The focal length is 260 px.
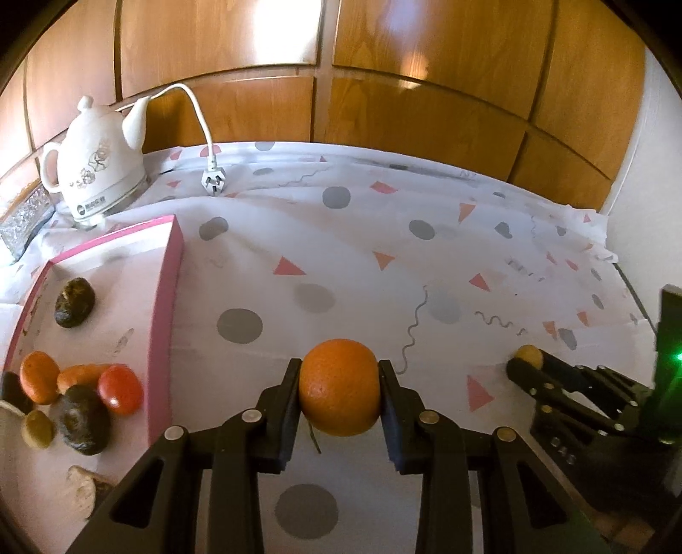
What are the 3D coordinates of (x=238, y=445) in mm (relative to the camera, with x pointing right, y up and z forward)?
(-28, -42, 61)

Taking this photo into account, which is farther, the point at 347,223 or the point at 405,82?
the point at 405,82

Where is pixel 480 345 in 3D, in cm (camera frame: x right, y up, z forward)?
(11.1, -3.8, 18.1)

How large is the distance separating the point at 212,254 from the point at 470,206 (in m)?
0.30

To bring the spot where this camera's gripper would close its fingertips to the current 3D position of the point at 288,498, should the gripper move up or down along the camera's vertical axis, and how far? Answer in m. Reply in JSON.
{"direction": "down", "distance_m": 0.065}

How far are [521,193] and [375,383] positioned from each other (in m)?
0.52

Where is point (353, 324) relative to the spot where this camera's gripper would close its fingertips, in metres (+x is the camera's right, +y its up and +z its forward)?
(0.011, 0.016, 0.049)

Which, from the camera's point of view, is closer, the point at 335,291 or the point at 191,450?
the point at 191,450

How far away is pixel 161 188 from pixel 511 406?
1.561 ft

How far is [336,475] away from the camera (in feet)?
0.36

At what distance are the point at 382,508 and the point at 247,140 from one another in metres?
0.48

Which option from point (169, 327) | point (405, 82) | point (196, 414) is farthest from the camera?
point (405, 82)

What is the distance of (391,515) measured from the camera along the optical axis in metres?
0.10

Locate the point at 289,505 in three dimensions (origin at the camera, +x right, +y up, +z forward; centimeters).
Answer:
(-2.4, -10.3, 9.7)

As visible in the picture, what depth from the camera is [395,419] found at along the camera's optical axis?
0.08 meters

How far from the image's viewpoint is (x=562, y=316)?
214 millimetres

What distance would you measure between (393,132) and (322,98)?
12.8 cm

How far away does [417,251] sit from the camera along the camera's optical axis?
9.82 inches

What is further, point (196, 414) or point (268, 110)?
point (268, 110)

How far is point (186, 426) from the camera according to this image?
115 millimetres

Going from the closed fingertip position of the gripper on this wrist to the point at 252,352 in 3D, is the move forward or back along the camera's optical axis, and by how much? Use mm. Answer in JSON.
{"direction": "forward", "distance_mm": 23}

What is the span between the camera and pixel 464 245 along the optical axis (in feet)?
0.88

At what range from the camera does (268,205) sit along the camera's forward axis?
0.25 metres

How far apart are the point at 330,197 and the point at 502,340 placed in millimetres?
224

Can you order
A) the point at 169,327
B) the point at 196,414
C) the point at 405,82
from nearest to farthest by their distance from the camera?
the point at 196,414, the point at 169,327, the point at 405,82

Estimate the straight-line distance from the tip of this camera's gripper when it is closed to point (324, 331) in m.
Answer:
0.04

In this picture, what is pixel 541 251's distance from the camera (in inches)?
11.65
